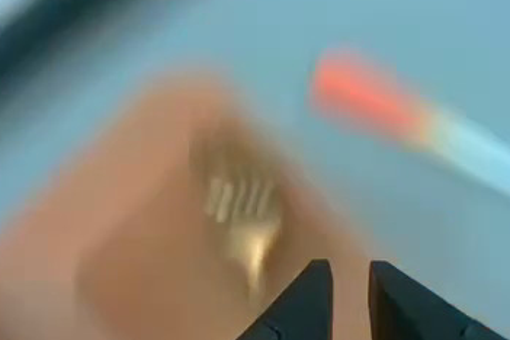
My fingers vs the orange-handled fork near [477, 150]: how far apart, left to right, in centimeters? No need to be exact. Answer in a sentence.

Measured sideways from the fingers, the position of the orange-handled fork near [477, 150] is 6 centimeters right.

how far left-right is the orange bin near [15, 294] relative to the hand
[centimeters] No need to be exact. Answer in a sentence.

The lateral offset of the orange bin near [15, 294] from the gripper fingertips is 13 centimeters left.

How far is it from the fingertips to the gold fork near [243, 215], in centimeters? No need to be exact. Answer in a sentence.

The distance separating the gold fork near [243, 215] from the fingertips is 10 centimeters.

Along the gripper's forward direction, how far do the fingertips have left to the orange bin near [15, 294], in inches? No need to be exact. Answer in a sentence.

Looking down the gripper's axis, the fingertips are behind the orange bin near [15, 294] by 3 inches.

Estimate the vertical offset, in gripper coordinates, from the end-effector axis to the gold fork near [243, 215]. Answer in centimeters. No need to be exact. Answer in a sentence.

The TCP, moving up or down in the gripper's own frame to center on the gold fork near [243, 215], needs to go 2 centimeters down.

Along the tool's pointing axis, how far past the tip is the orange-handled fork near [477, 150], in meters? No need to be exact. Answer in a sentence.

Along where the gripper points, the separation between its tips and the orange-handled fork near [477, 150] is 0.09 meters.

